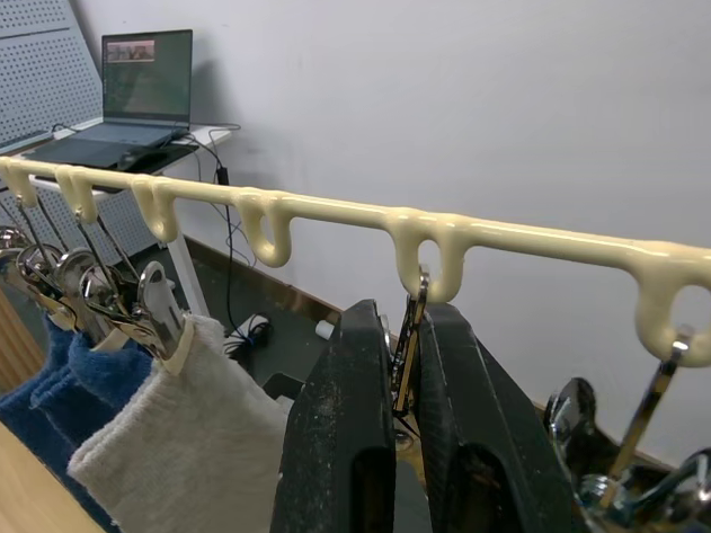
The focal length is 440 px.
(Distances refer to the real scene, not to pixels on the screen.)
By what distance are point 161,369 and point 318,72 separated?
2.824 feet

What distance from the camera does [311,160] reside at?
102.2cm

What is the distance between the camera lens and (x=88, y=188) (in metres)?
0.14

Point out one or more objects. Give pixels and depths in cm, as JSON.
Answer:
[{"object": "metal clip", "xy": [408, 335], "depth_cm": 8.8}]

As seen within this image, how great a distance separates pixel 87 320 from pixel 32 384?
66mm

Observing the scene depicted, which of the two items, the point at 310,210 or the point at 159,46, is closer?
the point at 310,210

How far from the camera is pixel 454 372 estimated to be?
7.1 centimetres

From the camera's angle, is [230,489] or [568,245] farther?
[230,489]

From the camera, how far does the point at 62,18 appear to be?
4.099ft

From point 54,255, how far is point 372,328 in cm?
12.3

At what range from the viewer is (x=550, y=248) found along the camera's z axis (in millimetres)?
81

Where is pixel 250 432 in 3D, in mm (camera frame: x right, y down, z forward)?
(-41, 65, 172)

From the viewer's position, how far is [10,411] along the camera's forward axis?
7.67 inches

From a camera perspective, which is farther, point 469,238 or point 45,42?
point 45,42

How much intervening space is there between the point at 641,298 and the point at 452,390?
39 millimetres

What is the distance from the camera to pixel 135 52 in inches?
41.80

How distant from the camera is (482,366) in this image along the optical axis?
73 mm

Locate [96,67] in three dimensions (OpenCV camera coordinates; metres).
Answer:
(-0.812, -0.625, 1.356)
